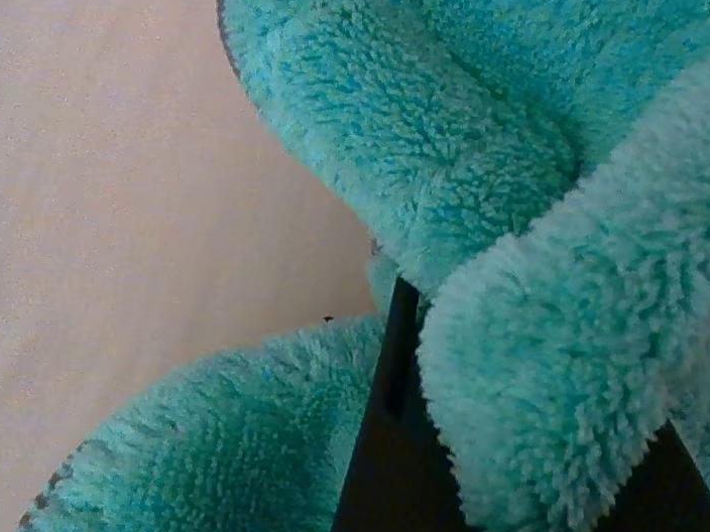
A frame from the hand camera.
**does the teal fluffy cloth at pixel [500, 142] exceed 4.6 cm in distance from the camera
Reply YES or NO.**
YES

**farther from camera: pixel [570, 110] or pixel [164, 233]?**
Pixel [164, 233] is the farther one.

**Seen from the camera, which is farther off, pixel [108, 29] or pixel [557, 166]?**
Pixel [108, 29] lies farther out.

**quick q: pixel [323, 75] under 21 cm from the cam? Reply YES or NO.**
YES

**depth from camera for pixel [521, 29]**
Close to 9.6 cm.

